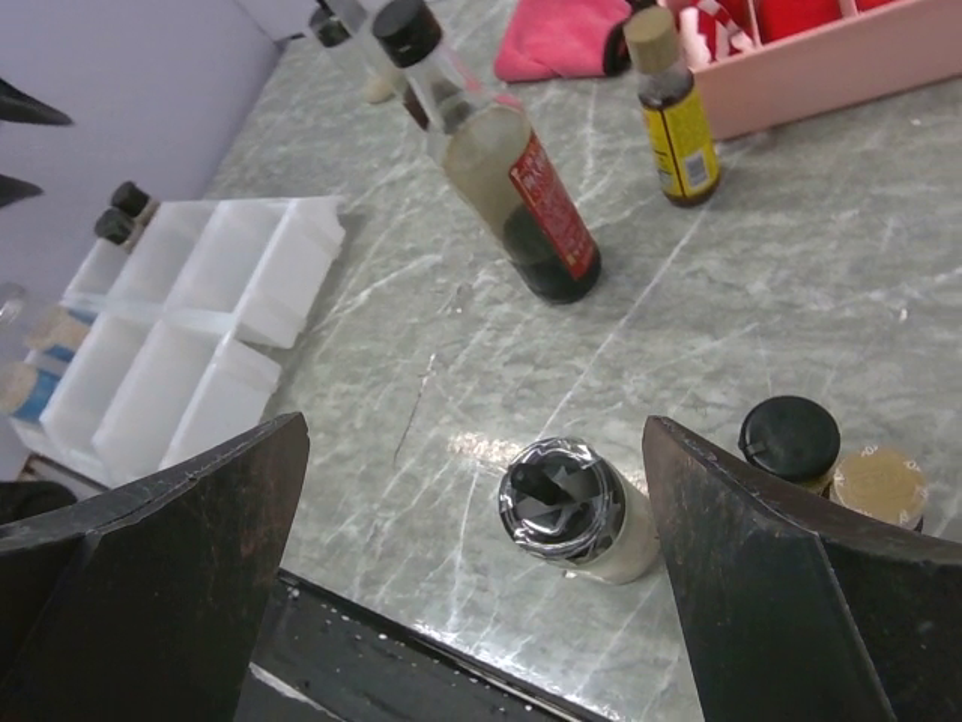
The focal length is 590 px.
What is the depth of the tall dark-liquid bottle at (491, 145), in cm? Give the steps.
True size: about 5.9 cm
Endpoints: (448, 176), (529, 119)
Size in the image = sqrt((529 - 448)^2 + (176 - 119)^2) = 99 px
Distance from the camera = focal length * true size / size in the image = 590 * 5.9 / 99 = 35.2 cm
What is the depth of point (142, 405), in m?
0.585
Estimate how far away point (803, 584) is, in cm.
7.2
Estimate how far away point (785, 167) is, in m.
0.442
